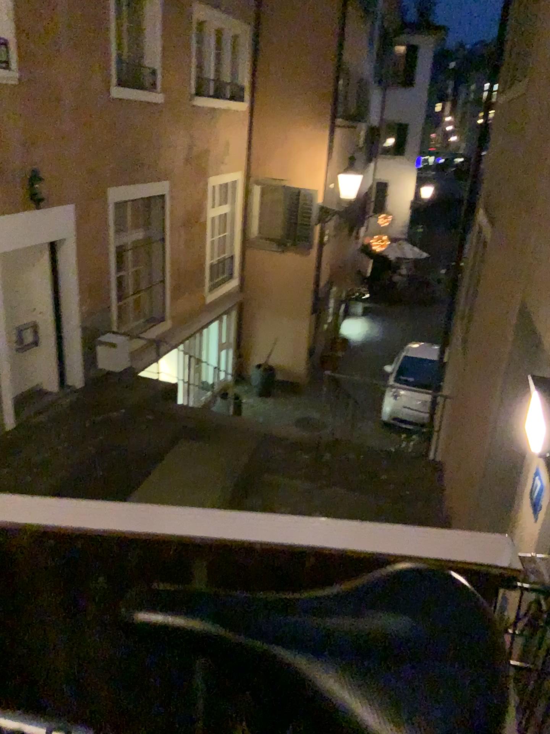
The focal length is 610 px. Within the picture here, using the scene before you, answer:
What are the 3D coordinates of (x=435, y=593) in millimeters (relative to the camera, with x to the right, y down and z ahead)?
(115, 167, 434)

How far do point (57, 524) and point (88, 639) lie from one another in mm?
233

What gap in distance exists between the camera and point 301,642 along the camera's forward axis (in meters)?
0.41

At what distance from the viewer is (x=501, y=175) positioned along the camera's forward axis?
420 cm

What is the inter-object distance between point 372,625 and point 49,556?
513 mm

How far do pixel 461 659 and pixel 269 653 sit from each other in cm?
13

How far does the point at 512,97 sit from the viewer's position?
4195 millimetres

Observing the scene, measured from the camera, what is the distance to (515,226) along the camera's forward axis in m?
3.69

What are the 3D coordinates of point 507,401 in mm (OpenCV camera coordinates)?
(1394, 254, 3643)

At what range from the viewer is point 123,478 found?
4551 mm

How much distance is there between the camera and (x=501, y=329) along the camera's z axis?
369cm

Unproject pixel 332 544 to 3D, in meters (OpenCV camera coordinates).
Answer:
(0.07, 0.21, 0.70)

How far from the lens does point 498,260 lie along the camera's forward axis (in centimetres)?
400

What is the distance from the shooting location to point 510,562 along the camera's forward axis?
0.71 meters

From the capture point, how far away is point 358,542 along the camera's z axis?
2.31 feet

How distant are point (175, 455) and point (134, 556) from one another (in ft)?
14.2

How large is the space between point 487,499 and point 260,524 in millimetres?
3559
